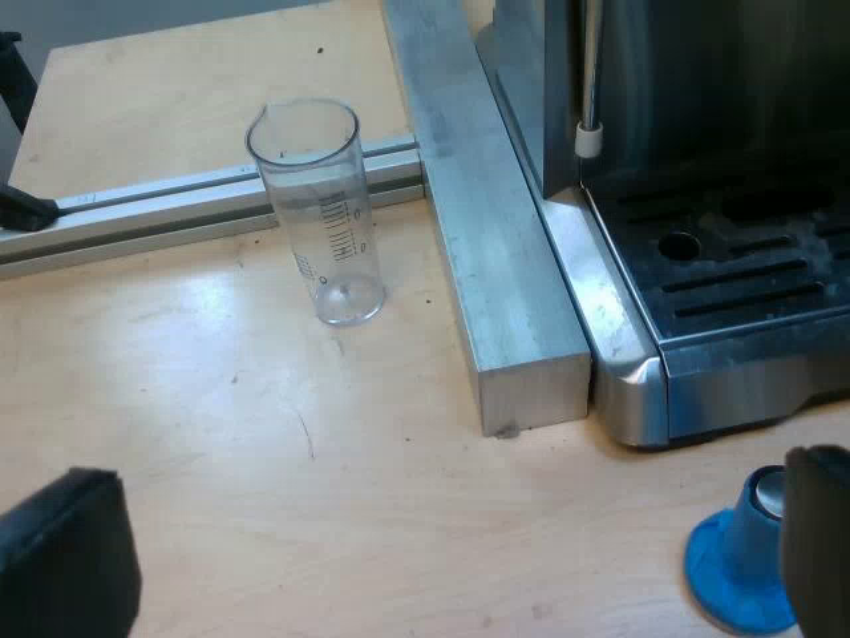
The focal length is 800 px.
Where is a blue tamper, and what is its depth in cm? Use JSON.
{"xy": [731, 574], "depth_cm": 31.6}
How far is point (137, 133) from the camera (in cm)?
59.2
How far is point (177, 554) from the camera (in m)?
0.37
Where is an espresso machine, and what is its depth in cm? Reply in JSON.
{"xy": [744, 293], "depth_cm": 35.7}
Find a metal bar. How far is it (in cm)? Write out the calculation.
Pixel: (505, 266)
Opposite edges: (435, 221), (531, 198)
Size in the image = sqrt((531 - 435)^2 + (221 - 198)^2) = 99 px
Real size ≈ 5.2 cm
Depth = focal length * real size / size in the image = 800 * 5.2 / 99 = 42.0 cm
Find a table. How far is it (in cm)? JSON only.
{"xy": [266, 465], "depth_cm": 39.3}
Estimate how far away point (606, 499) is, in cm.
36.3
